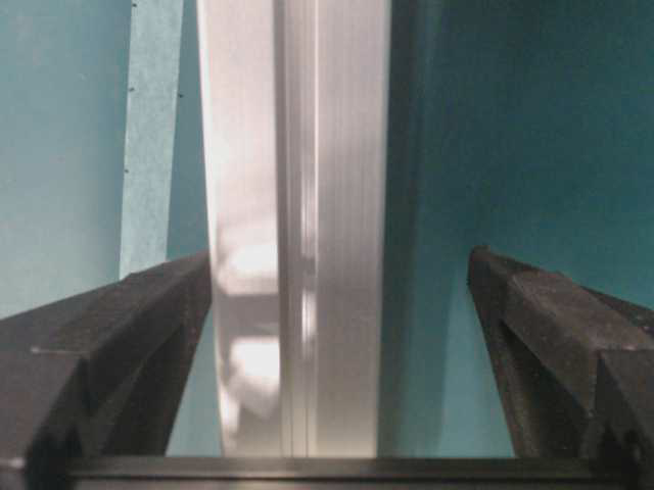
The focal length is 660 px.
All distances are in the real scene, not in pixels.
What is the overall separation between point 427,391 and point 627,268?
0.208ft

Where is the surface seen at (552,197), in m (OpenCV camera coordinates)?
(0.059, -0.015, 0.171)

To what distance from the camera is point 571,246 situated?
17.5cm

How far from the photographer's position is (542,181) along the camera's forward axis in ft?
0.56

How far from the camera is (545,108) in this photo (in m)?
0.16

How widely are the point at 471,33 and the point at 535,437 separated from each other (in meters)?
0.09

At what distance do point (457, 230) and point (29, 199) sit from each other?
109 mm

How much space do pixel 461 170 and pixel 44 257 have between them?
10.9cm

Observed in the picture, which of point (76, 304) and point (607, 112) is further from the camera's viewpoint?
point (607, 112)

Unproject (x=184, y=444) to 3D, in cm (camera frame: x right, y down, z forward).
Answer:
(-4.0, 5.4, 19.0)

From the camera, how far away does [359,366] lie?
4.90 inches

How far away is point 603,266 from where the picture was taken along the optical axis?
177 mm

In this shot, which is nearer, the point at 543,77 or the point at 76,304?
the point at 76,304

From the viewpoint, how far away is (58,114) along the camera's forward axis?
0.16 m

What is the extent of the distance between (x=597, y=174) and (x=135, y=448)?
0.13 m

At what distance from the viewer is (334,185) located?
0.377 feet

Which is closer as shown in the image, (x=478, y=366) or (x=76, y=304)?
(x=76, y=304)

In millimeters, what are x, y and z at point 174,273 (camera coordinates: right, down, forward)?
(-30, 4, 134)

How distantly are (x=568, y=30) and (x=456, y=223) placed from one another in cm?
5.3

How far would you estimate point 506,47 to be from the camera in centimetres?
15.9

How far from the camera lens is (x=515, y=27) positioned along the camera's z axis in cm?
15.7
